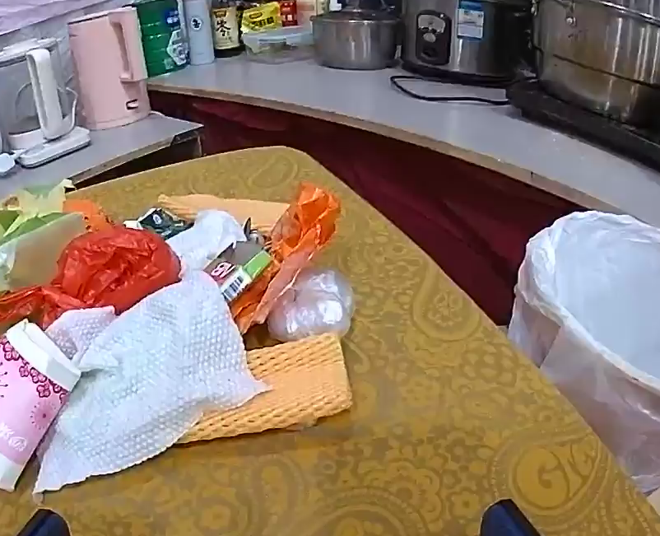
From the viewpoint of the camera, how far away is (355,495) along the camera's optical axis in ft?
0.831

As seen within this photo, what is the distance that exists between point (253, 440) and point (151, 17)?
1021 mm

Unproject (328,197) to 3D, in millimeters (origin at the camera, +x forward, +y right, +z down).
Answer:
(354, 0, -50)

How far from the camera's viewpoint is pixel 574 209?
1.843 ft

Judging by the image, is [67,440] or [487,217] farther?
[487,217]

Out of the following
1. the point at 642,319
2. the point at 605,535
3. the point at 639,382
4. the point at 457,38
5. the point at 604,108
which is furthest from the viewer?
the point at 457,38

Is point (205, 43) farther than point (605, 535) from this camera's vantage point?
Yes

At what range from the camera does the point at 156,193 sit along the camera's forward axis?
22.57 inches

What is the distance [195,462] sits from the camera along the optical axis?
0.270m

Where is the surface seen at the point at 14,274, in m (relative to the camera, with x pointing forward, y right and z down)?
(0.301, -0.216, -0.003)

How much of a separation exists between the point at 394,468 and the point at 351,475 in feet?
0.083

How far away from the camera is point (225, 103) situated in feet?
2.961

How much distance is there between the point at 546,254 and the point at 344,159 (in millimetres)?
503

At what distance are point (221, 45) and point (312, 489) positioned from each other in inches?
45.04

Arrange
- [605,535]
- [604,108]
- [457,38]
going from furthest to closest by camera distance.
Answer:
[457,38], [604,108], [605,535]

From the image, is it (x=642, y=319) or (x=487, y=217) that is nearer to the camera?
(x=642, y=319)

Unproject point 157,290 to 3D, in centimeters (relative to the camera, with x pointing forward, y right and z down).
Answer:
(32.0, -11.3, 1.3)

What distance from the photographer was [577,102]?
687mm

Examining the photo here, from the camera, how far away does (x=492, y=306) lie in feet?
2.711

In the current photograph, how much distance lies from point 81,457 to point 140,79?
84.2 centimetres

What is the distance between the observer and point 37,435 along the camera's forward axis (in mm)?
249

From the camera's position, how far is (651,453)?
32.6 cm

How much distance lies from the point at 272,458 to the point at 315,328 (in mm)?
85
